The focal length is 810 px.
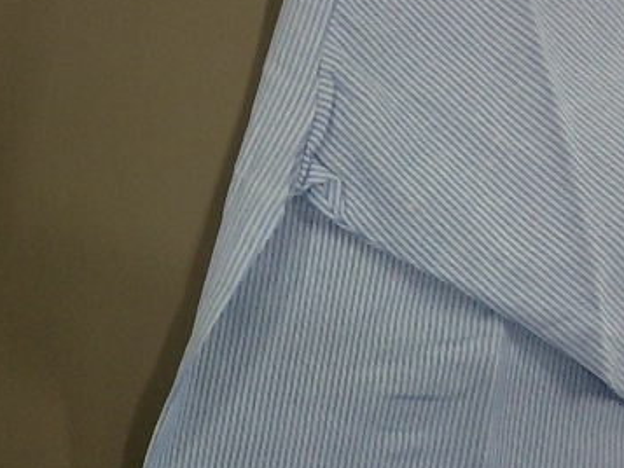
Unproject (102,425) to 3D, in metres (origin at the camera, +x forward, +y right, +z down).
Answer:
(0.283, -0.075, 0.068)

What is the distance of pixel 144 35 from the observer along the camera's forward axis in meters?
0.295

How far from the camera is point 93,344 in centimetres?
28.5

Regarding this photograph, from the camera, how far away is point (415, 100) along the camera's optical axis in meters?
0.318

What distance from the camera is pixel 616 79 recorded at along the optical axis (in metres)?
0.336

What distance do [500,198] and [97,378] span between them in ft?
0.553

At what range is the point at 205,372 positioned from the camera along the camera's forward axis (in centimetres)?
29.3

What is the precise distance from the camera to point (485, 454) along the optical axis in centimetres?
31.6

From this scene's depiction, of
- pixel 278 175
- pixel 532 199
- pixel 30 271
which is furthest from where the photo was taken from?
pixel 532 199

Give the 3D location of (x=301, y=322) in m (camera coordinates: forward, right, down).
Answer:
(0.302, -0.004, 0.033)

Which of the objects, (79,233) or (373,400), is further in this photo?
(373,400)

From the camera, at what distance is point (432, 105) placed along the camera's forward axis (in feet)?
1.050

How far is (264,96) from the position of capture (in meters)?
0.304

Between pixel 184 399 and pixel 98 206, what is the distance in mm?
76

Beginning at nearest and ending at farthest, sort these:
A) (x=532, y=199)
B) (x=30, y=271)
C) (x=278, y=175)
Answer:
(x=30, y=271) → (x=278, y=175) → (x=532, y=199)

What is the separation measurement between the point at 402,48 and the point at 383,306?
10.0cm

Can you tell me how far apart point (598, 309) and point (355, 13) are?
0.151 m

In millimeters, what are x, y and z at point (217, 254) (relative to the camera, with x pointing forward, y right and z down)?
(295, -35, 7)

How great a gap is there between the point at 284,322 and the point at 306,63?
0.097 meters

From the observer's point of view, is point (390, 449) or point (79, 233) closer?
point (79, 233)

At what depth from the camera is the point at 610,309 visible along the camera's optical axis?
0.335m

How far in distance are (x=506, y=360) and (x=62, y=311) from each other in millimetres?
169

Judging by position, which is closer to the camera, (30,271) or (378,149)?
(30,271)
